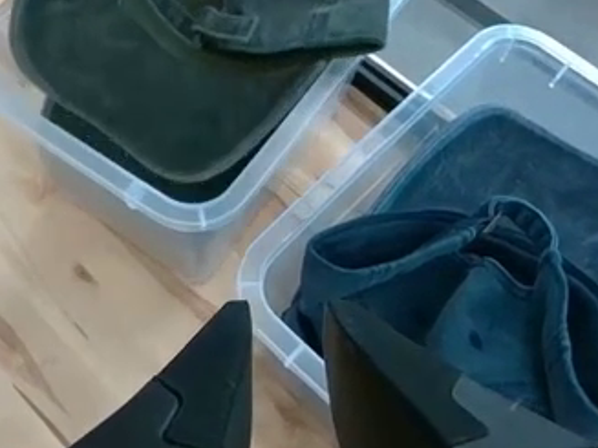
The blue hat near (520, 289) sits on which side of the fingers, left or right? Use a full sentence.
In this image, the blue hat near (520, 289) sits on the gripper's right.
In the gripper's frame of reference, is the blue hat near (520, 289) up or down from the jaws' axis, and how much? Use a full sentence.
The gripper's vertical error to the blue hat near (520, 289), expressed in its own frame, is 8.2 centimeters down.
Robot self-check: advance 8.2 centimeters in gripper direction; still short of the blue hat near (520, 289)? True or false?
True.
